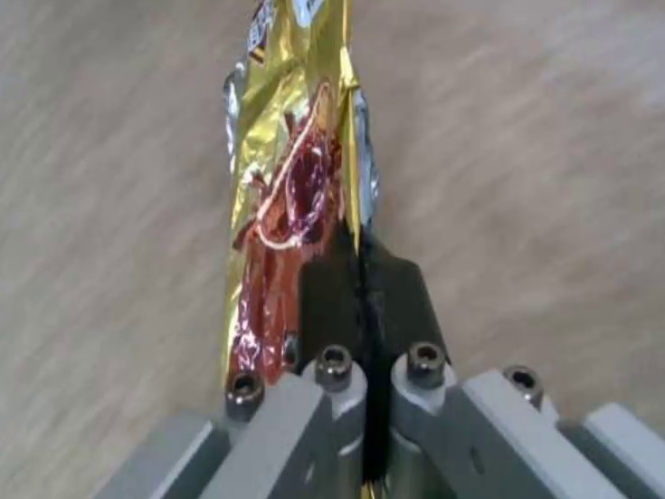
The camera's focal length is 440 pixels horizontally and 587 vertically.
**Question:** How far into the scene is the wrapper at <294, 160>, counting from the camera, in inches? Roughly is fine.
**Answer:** ~6 inches

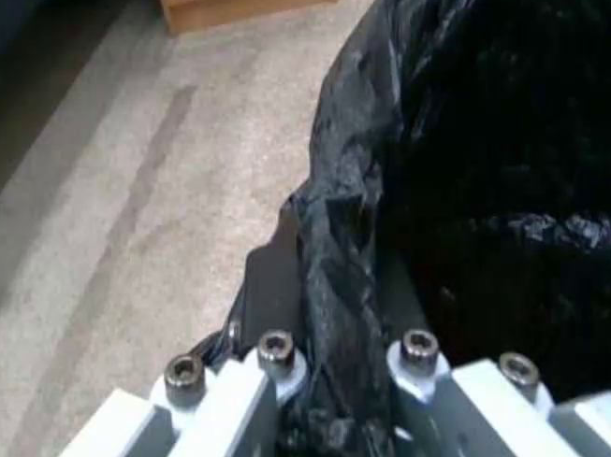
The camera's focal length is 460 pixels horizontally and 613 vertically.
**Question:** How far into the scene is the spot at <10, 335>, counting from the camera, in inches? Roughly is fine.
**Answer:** ~23 inches

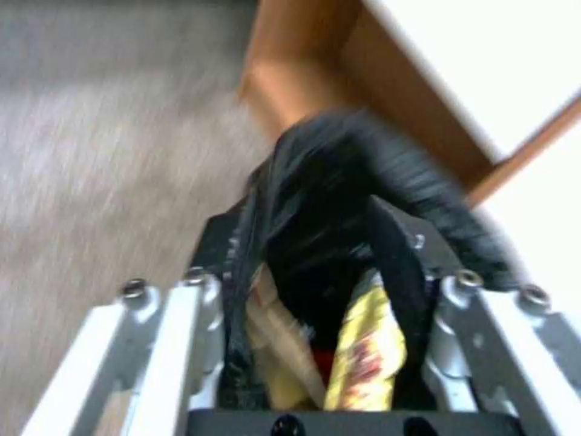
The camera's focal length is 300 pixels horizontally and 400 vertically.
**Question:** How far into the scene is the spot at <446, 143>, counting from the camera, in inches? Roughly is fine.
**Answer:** ~25 inches

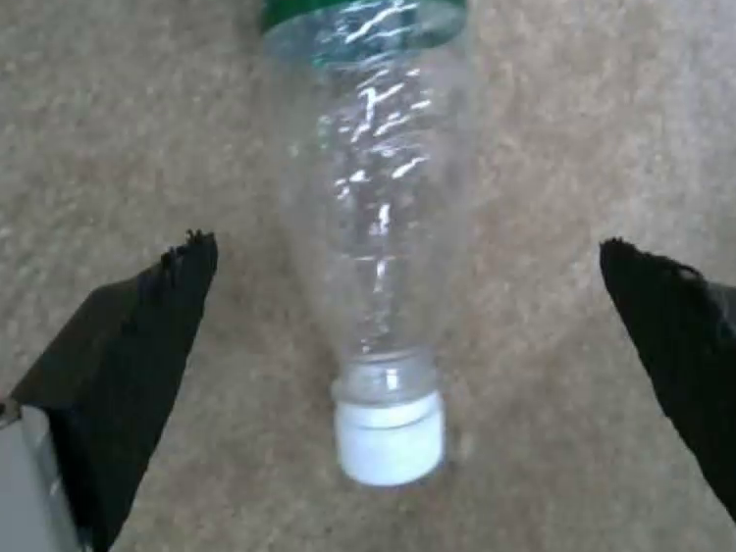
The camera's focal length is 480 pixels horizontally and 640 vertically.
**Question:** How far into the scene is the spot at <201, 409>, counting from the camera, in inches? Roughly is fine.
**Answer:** ~6 inches

